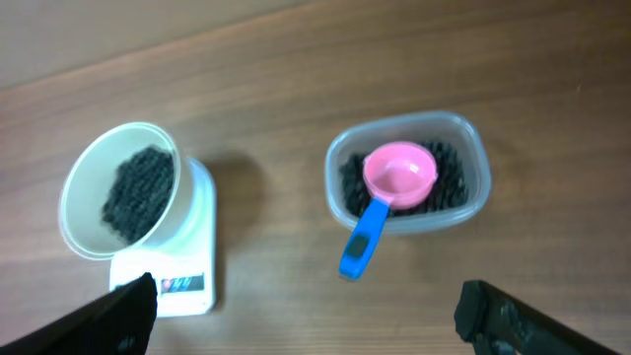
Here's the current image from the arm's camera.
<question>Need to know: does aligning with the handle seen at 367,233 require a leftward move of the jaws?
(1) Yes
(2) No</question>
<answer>2</answer>
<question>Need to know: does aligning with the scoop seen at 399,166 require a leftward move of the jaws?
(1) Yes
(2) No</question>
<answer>2</answer>
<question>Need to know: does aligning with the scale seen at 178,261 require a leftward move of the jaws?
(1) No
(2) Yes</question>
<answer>2</answer>
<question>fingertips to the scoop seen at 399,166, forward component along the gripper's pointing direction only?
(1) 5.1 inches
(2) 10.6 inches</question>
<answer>2</answer>
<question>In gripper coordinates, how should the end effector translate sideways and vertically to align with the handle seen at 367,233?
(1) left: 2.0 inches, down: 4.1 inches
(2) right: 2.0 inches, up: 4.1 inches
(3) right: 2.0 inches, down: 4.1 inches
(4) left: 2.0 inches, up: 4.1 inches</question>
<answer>3</answer>
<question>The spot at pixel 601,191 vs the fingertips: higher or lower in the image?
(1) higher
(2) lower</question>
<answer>1</answer>
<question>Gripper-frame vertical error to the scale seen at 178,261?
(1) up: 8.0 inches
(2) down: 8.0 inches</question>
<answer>2</answer>
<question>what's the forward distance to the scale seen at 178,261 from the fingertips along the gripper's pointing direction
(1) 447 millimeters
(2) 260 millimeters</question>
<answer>2</answer>
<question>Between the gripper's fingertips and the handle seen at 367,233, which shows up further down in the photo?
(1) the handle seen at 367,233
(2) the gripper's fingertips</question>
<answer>2</answer>
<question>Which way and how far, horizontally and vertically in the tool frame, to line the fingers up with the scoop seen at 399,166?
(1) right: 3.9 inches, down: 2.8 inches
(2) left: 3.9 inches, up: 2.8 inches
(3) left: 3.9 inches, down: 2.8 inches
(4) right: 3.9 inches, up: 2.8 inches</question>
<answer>1</answer>
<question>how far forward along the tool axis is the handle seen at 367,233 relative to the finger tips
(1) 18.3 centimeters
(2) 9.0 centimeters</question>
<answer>1</answer>
